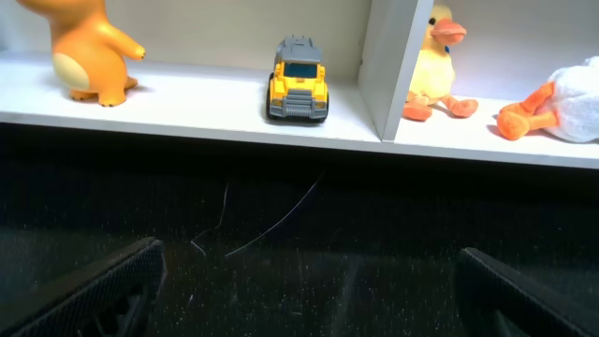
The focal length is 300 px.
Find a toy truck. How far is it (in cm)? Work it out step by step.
Position in the image: (298, 89)
Opposite edges: (296, 118), (301, 37)
Apparent size = sqrt((301 - 296)^2 + (118 - 37)^2) = 81 px
Physical size ≈ 8.1 cm
Distance from the camera = focal length * physical size / apparent size = 300 * 8.1 / 81 = 30.0 cm
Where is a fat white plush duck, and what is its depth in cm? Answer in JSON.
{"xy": [558, 110], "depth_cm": 30.9}
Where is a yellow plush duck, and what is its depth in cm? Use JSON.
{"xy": [433, 76], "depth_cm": 34.2}
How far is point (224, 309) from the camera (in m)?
0.238
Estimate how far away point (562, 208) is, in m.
0.375
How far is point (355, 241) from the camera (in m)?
0.307
